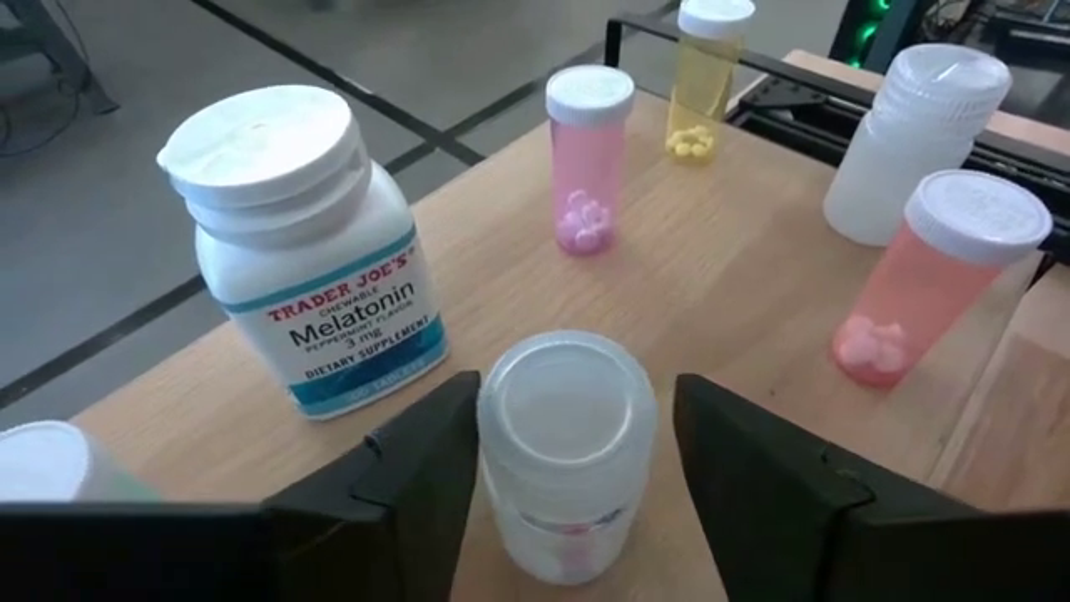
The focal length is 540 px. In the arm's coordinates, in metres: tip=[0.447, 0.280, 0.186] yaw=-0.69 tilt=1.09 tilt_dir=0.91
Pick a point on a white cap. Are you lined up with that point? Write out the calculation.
White cap: pixel (565, 427)
Spot straight below the gripper: (588, 400)
Error right in the image ≈ -0.005 m
Error up in the image ≈ -0.010 m
Image right, in the arm's axes = (cos(yaw), sin(yaw)) = (cos(-0.69), sin(-0.69)) = (0.771, -0.637)
Image up, in the arm's axes = (-sin(yaw), cos(yaw)) = (0.637, 0.771)
Move = error right * image right + error up * image up = -0.005 * (0.771, -0.637) + (-0.010) * (0.637, 0.771) = (-0.010, -0.005) m
Target = tip + move = (0.447, 0.280) + (-0.010, -0.005) = (0.437, 0.275) m
Distance to move = sqrt((-0.010)^2 + (-0.005)^2) = 0.011 m
Lined up (within 0.02 m)? 0.011 < 0.02, so yes
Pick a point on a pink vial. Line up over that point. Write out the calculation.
Pink vial: pixel (589, 159)
Spot straight below the gripper: (588, 400)
Error right in the image ≈ 0.005 m
Error up in the image ≈ 0.094 m
Image right, in the arm's axes = (cos(yaw), sin(yaw)) = (cos(-0.69), sin(-0.69)) = (0.771, -0.637)
Image up, in the arm's axes = (-sin(yaw), cos(yaw)) = (0.637, 0.771)
Move = error right * image right + error up * image up = 0.005 * (0.771, -0.637) + 0.094 * (0.637, 0.771) = (0.064, 0.069) m
Target = tip + move = (0.447, 0.280) + (0.064, 0.069) = (0.511, 0.349) m
Distance to move = sqrt(0.064^2 + 0.069^2) = 0.094 m
Lined up already (within 0.02 m)? 0.094 >= 0.02, so no
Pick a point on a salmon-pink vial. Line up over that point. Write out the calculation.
Salmon-pink vial: pixel (927, 276)
Spot straight below the gripper: (588, 400)
Error right in the image ≈ 0.083 m
Error up in the image ≈ 0.033 m
Image right, in the arm's axes = (cos(yaw), sin(yaw)) = (cos(-0.69), sin(-0.69)) = (0.771, -0.637)
Image up, in the arm's axes = (-sin(yaw), cos(yaw)) = (0.637, 0.771)
Move = error right * image right + error up * image up = 0.083 * (0.771, -0.637) + 0.033 * (0.637, 0.771) = (0.085, -0.027) m
Target = tip + move = (0.447, 0.280) + (0.085, -0.027) = (0.532, 0.253) m
Distance to move = sqrt(0.085^2 + (-0.027)^2) = 0.089 m
Lined up already (within 0.02 m)? 0.089 >= 0.02, so no
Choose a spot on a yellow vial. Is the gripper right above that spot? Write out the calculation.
Yellow vial: pixel (709, 74)
Spot straight below the gripper: (588, 400)
Error right in the image ≈ 0.055 m
Error up in the image ≈ 0.148 m
Image right, in the arm's axes = (cos(yaw), sin(yaw)) = (cos(-0.69), sin(-0.69)) = (0.771, -0.637)
Image up, in the arm's axes = (-sin(yaw), cos(yaw)) = (0.637, 0.771)
Move = error right * image right + error up * image up = 0.055 * (0.771, -0.637) + 0.148 * (0.637, 0.771) = (0.137, 0.079) m
Target = tip + move = (0.447, 0.280) + (0.137, 0.079) = (0.584, 0.359) m
Distance to move = sqrt(0.137^2 + 0.079^2) = 0.158 m
Lined up (within 0.02 m)? 0.158 >= 0.02, so no
